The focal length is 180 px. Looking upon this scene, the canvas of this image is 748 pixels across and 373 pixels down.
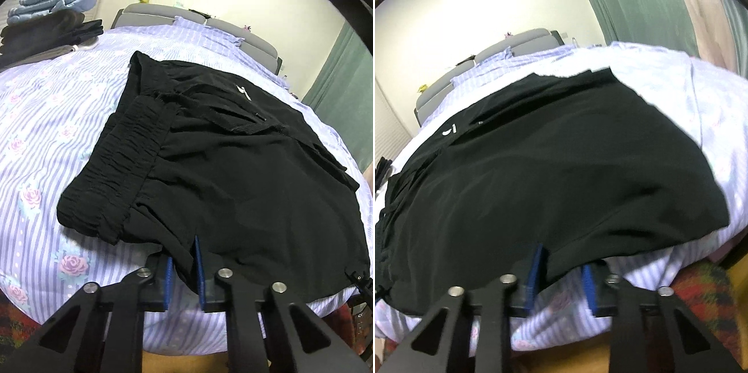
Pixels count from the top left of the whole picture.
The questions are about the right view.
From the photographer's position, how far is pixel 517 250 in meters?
0.118

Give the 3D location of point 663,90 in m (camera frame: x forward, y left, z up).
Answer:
(0.197, -0.146, 0.142)

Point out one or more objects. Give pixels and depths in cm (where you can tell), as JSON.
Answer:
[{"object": "pants", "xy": [558, 172], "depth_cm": 14.5}, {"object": "patterned rug", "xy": [704, 292]}]

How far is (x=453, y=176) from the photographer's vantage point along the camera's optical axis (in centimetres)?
19.6

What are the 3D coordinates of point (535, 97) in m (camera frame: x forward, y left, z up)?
(0.233, 0.037, 0.129)

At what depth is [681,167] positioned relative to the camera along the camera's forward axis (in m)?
0.112

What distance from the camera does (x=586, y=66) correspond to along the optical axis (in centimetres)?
35.3

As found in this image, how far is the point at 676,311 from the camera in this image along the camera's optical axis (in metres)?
0.046

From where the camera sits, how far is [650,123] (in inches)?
5.99

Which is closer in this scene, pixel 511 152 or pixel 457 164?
pixel 511 152

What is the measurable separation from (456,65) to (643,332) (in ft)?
7.825

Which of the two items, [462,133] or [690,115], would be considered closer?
[690,115]

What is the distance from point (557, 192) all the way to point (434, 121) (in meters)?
1.000

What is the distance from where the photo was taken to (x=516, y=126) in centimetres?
21.5

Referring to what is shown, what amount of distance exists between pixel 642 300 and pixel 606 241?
40mm

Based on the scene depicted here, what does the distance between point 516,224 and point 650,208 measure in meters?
0.096

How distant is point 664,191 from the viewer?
0.103 meters

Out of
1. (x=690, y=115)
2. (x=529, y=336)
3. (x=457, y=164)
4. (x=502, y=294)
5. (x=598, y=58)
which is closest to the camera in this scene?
(x=502, y=294)
